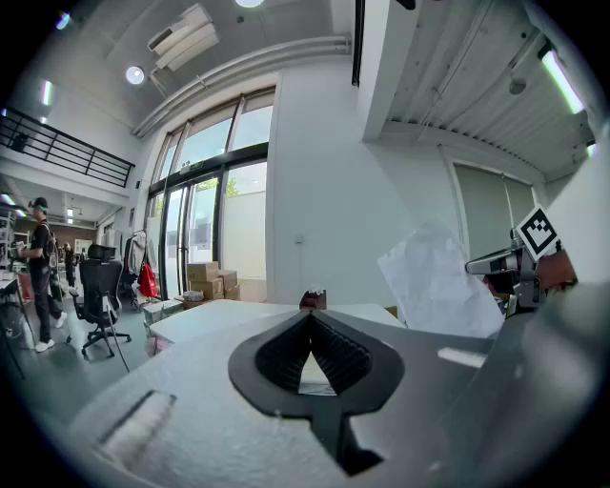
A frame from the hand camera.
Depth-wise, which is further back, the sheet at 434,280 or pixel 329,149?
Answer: Pixel 329,149
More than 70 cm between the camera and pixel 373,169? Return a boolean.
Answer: True
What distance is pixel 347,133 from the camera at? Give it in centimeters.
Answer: 149.3 cm
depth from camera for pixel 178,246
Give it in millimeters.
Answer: 2088 mm
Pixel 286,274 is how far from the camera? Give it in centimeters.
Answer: 148.3 cm
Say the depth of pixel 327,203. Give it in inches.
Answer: 57.9 in
